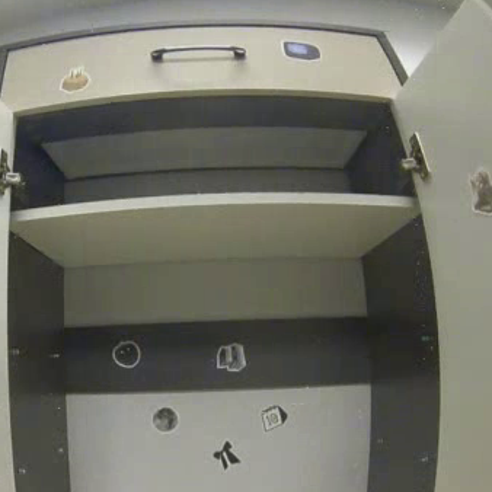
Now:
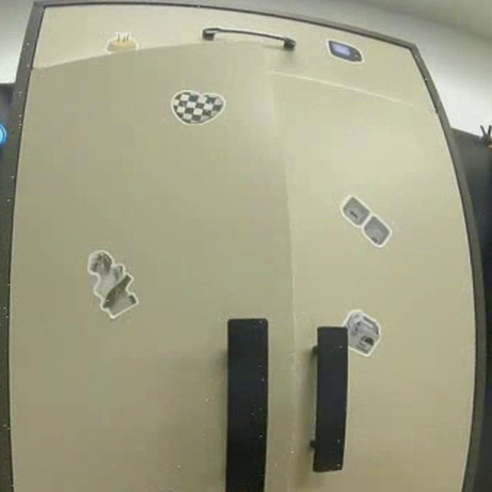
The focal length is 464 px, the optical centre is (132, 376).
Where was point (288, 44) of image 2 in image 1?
[238, 53]
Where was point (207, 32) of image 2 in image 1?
[155, 54]
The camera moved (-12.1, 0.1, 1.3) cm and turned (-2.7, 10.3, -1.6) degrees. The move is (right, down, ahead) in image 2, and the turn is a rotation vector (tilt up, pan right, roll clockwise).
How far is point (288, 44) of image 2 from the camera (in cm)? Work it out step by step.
Match in image 1: (238, 53)
Lens distortion: too large to triangulate
Depth ≈ 39.4 cm
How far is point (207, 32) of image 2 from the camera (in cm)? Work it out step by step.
Match in image 1: (155, 54)
Lens distortion: too large to triangulate
Depth ≈ 39.5 cm
